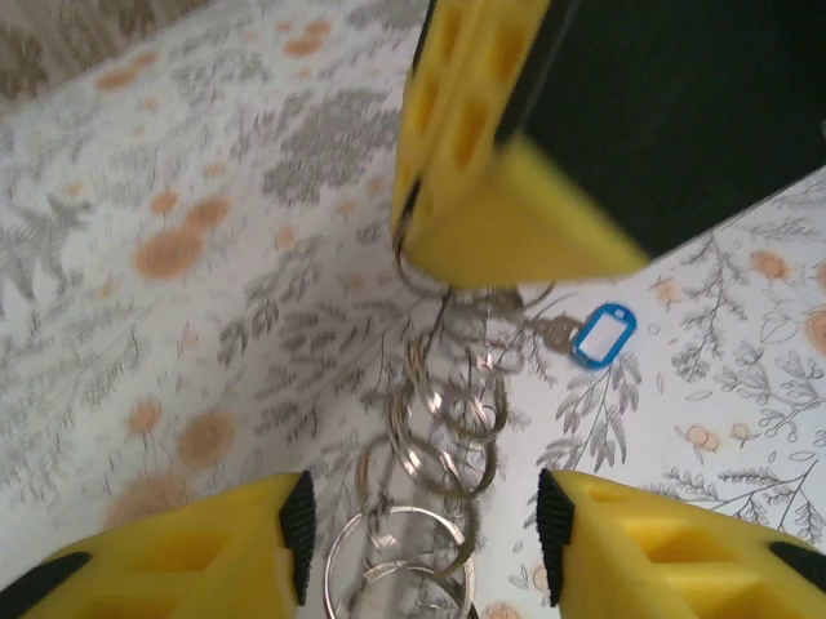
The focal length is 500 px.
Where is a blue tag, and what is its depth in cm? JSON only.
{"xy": [604, 334], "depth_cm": 27.1}
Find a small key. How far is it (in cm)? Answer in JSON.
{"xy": [555, 333], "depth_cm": 27.4}
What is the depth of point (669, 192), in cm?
7.3
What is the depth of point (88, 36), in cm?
52.0
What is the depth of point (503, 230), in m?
0.077
